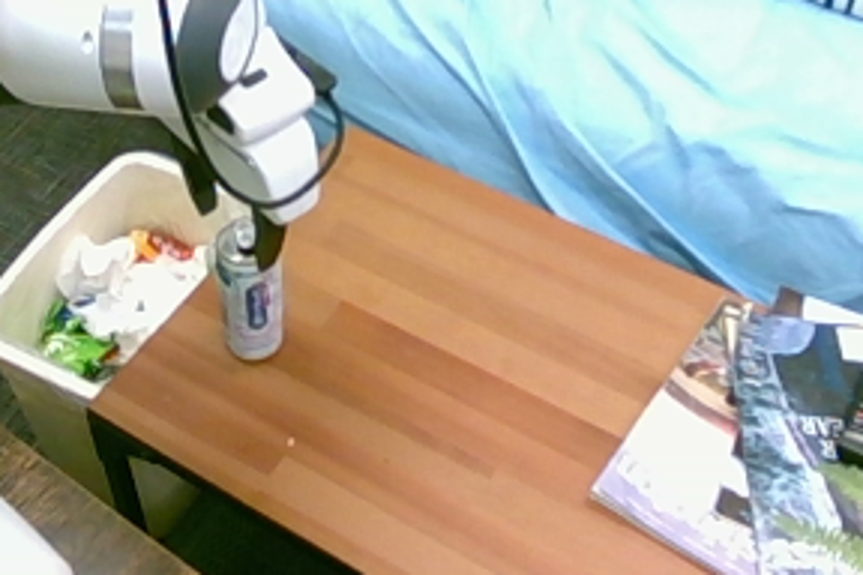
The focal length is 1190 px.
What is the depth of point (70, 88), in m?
0.727
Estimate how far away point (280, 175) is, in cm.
83.4
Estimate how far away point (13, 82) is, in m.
0.733
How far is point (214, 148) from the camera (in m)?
0.899
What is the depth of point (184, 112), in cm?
73.0
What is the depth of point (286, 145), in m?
0.829
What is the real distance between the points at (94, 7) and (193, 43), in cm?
6.4
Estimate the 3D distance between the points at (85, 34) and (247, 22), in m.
0.102
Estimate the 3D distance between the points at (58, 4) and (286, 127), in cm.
19.1
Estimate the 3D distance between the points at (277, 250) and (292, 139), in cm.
15.1
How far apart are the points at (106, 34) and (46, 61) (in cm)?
4.3
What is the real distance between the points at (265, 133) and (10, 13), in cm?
19.2
